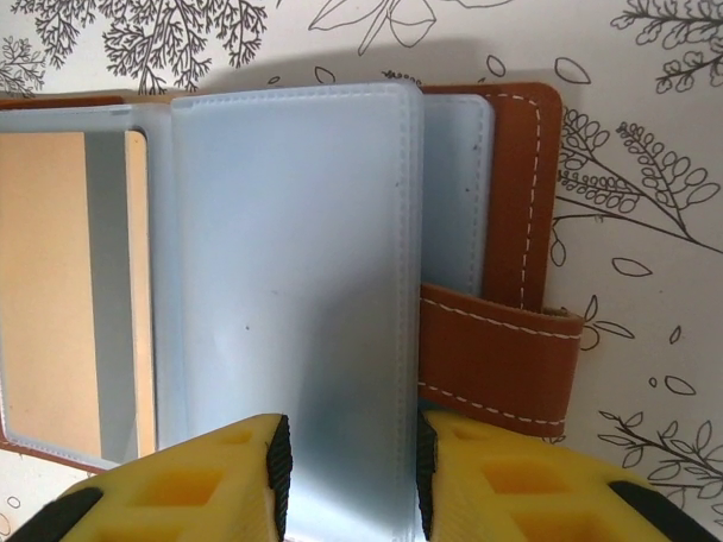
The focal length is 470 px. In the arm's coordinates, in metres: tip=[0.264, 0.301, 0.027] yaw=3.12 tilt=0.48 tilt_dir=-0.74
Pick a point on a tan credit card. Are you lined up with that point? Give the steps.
Tan credit card: pixel (69, 233)
Going straight down, the gripper lands at: (353, 431)
Error right in the picture ≈ -0.078 m
Error up in the picture ≈ 0.039 m
Picture right, in the arm's axes = (cos(yaw), sin(yaw)) = (cos(3.12), sin(3.12)) = (-1.000, 0.022)
Picture up, in the arm's axes = (-sin(yaw), cos(yaw)) = (-0.022, -1.000)
Move = error right · picture right + error up · picture up = -0.078 · (-1.000, 0.022) + 0.039 · (-0.022, -1.000) = (0.077, -0.041) m
New position = tip + move = (0.264, 0.301) + (0.077, -0.041) = (0.341, 0.260) m
Length of the move = √(0.077² + (-0.041)²) = 0.087 m
Lined up (within 0.02 m)? 0.087 ≥ 0.02, so no
